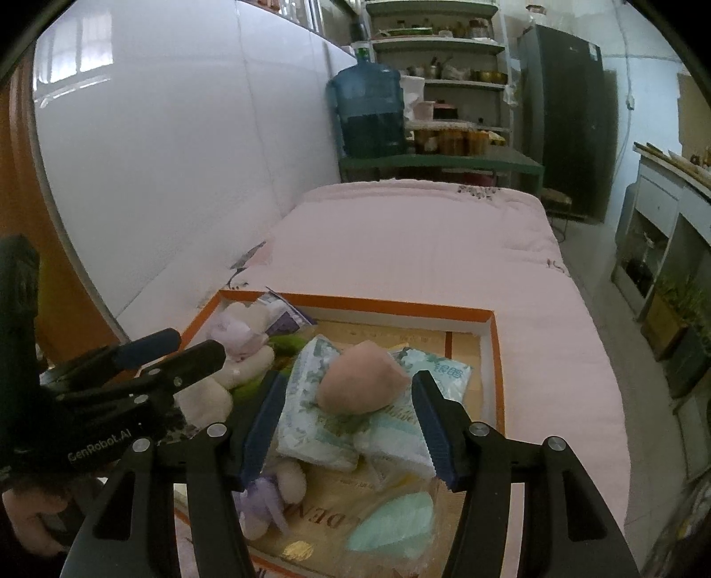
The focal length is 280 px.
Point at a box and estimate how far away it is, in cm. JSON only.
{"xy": [494, 357], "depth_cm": 19.3}
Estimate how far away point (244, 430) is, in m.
0.077
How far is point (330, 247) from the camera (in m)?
0.409
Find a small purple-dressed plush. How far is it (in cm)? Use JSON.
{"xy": [267, 494], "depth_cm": 12.8}
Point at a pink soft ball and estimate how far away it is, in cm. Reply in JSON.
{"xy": [360, 383], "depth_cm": 14.0}
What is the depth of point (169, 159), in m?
0.284
